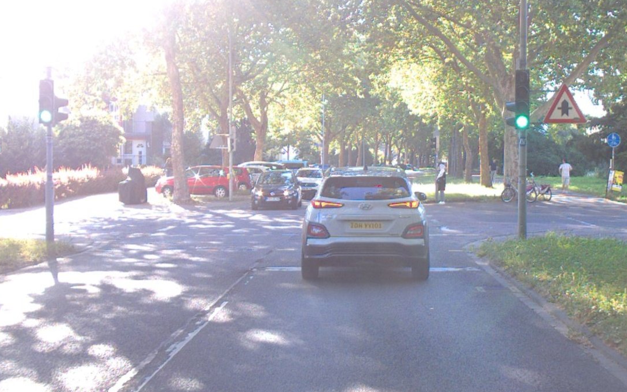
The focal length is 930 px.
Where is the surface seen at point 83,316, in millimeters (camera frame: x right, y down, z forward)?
(-2395, 1194, 9995)

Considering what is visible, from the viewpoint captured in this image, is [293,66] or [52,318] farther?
[293,66]

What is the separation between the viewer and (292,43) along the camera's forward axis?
169 ft

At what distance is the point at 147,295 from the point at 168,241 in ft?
29.6

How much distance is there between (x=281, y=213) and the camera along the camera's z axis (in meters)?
32.3

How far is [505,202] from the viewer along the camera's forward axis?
3948 centimetres

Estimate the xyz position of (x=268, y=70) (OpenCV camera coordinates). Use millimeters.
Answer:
(-2781, -7521, 58777)

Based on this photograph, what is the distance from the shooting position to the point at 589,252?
14.5 m

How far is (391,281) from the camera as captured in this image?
12846 mm

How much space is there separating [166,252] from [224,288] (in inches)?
231

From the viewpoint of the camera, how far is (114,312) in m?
10.3

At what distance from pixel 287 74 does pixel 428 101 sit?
956 centimetres

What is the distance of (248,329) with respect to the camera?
910 cm

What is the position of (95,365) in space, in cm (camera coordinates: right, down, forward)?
(-171, 126, 750)

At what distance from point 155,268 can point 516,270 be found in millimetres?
5664

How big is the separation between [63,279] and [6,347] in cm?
541

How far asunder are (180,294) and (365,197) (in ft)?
8.87

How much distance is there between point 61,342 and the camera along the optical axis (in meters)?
8.57

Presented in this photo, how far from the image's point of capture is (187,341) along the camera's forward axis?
27.8ft

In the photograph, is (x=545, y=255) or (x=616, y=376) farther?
(x=545, y=255)

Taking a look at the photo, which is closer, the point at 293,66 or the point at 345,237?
the point at 345,237

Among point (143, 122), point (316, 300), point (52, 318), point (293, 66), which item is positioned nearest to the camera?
point (52, 318)

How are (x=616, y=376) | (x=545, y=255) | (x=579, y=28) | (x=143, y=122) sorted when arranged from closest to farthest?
(x=616, y=376) < (x=545, y=255) < (x=579, y=28) < (x=143, y=122)
